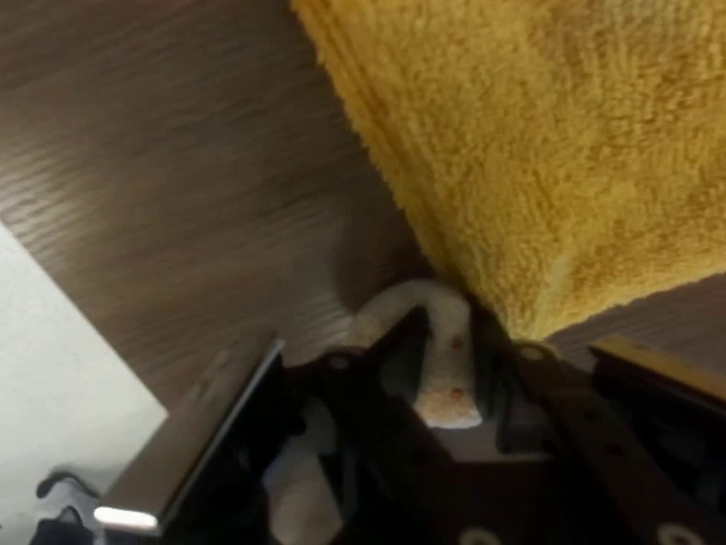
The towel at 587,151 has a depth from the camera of 0.157 metres.
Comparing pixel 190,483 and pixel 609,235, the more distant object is pixel 609,235.
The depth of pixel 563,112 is 0.150 metres.
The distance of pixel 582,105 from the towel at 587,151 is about 0.014 metres.
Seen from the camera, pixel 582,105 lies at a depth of 0.150 metres.
